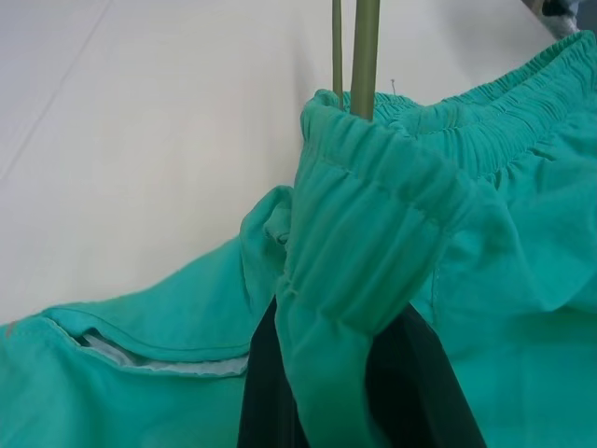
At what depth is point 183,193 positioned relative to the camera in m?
0.196

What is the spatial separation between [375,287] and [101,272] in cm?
15.2

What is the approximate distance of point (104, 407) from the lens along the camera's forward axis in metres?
0.120

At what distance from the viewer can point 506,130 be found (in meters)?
0.118

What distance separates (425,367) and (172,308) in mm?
93

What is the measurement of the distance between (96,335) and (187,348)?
3.6cm

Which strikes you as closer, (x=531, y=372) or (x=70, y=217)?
(x=531, y=372)

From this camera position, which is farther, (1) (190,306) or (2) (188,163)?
(2) (188,163)

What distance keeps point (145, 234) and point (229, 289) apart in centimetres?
8.1

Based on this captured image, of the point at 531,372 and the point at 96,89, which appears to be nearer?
the point at 531,372

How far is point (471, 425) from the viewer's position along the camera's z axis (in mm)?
56

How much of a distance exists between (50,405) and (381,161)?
0.131 m

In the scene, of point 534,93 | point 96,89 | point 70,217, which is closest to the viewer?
point 534,93

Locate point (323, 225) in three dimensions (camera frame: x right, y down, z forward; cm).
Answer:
(0.4, 0.0, 6.1)

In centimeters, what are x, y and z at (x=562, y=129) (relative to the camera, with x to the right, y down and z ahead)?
(9.0, -3.4, 12.6)

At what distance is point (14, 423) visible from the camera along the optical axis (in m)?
0.117

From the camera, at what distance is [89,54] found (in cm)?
30.4

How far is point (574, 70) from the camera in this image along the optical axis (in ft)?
0.439

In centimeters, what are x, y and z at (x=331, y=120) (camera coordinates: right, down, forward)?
(0.5, -1.8, 6.3)

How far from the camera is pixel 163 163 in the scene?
8.30 inches

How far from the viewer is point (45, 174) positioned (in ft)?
0.712

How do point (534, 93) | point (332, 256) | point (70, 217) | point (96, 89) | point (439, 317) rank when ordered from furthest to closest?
1. point (96, 89)
2. point (70, 217)
3. point (534, 93)
4. point (439, 317)
5. point (332, 256)

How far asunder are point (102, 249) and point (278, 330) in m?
0.149
